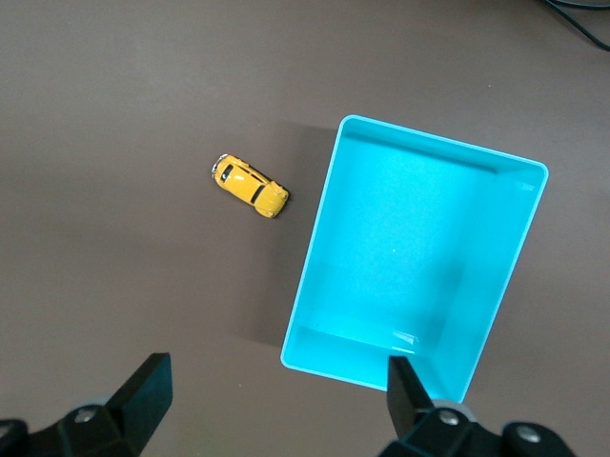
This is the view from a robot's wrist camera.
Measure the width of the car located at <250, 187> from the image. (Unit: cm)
Around 4.6 cm
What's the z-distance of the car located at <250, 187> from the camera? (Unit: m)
Around 0.501 m
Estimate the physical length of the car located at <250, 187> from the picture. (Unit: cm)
Around 11.2 cm
